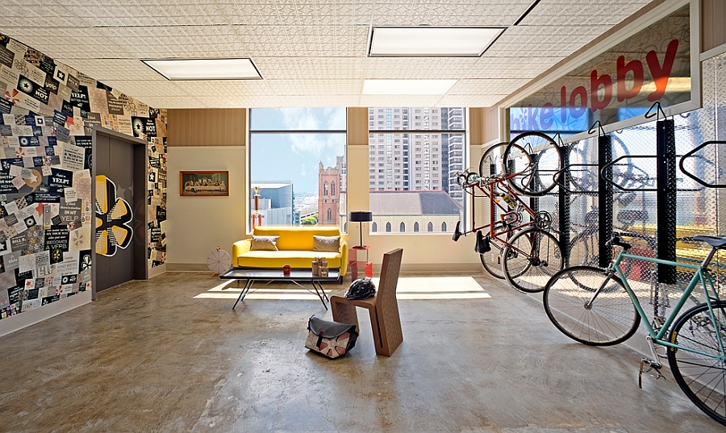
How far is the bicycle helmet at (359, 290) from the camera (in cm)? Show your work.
Edges: (345, 291), (376, 291)
True size ≈ 25.7 cm
Apparent size = 376 − 345 = 31 px
Focal length ≈ 390 px
Distance = focal length × true size / apparent size = 390 × 25.7 / 31 = 323.3 cm
